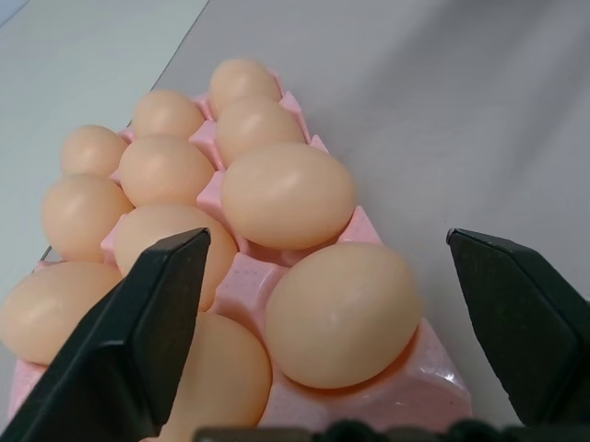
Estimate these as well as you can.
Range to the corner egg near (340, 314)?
3.5 inches
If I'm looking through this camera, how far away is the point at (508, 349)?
3.0 inches
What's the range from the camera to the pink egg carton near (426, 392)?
3.6 inches
